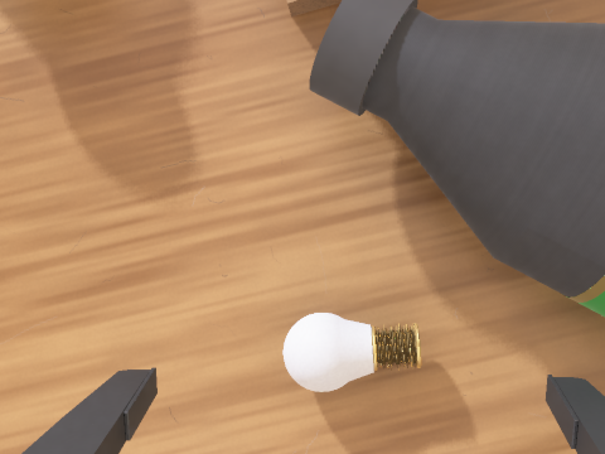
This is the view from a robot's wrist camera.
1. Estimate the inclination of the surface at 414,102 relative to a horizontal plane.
46°.
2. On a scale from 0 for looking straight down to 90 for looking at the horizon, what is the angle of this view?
7°.
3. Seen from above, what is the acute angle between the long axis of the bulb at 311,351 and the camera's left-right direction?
4°.
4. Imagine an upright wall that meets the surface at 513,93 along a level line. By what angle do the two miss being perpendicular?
25°.
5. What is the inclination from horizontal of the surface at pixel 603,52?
38°.
